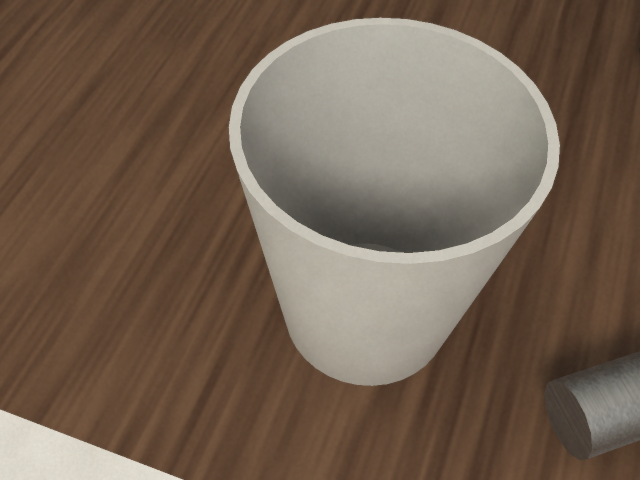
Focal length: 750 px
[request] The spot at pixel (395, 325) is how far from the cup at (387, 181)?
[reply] ~7.3 cm.
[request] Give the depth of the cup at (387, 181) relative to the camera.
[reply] ~26.7 cm.
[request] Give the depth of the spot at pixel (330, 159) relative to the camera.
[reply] ~25.6 cm.
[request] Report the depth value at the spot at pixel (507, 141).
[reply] ~22.0 cm.
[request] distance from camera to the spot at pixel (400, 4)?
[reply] ~38.2 cm.
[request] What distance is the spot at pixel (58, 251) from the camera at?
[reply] ~29.2 cm.
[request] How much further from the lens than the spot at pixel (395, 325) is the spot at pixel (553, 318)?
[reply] ~7.0 cm.
